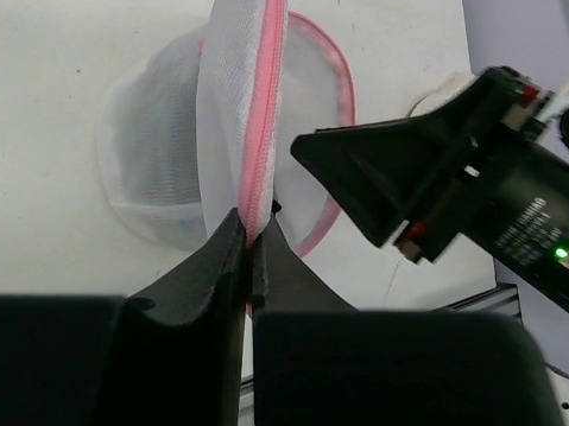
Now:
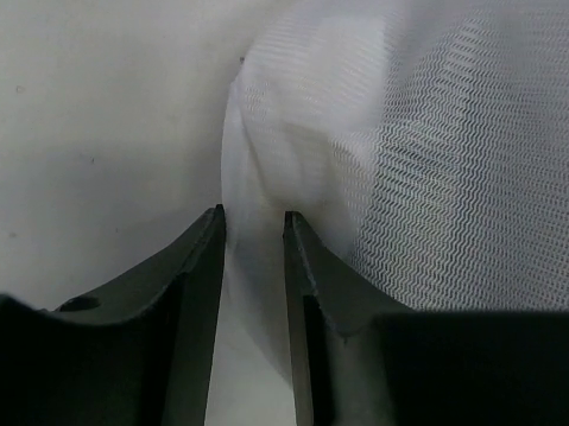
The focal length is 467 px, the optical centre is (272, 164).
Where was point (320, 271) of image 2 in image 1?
on the gripper
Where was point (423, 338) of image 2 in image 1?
on the gripper
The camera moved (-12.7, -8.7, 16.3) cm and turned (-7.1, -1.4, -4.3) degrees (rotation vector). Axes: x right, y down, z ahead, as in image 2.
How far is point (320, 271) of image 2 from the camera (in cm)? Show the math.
Match in image 1: it moves with the camera, so can't triangulate
Depth ≈ 9.4 cm
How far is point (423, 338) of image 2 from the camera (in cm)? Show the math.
Match in image 1: it moves with the camera, so can't triangulate
Depth ≈ 3.2 cm
